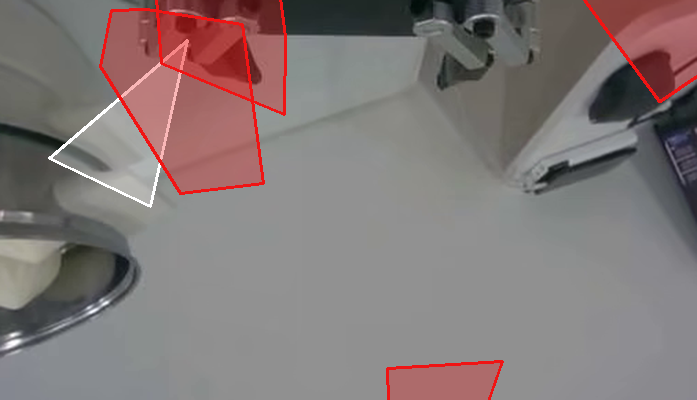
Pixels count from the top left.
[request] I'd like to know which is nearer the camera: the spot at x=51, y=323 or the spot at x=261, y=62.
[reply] The spot at x=51, y=323.
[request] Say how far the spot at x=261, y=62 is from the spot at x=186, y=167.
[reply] 224 millimetres.
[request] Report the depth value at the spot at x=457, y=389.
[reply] 596 millimetres.
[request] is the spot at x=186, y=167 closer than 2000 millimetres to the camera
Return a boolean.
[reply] True
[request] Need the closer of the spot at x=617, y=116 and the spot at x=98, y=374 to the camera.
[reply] The spot at x=617, y=116.
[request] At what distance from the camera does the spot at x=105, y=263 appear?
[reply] 408 millimetres.
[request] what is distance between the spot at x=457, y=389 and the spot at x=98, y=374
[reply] 462 millimetres.
